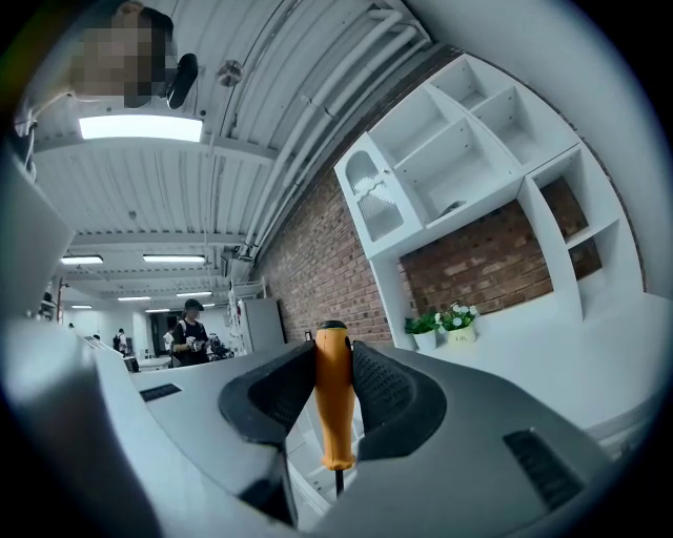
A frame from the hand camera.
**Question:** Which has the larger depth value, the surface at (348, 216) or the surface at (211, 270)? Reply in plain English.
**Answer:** The more distant is the surface at (211, 270).

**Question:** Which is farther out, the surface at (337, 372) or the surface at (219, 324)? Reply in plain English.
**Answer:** It's the surface at (219, 324).

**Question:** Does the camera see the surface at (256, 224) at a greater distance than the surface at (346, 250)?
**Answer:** yes

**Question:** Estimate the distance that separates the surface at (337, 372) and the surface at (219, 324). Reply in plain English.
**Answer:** ~5.61 metres

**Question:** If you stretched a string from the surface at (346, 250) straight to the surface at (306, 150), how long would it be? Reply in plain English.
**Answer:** ~1.04 metres

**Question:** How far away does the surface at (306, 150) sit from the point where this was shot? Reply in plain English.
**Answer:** Maybe 1.31 metres.

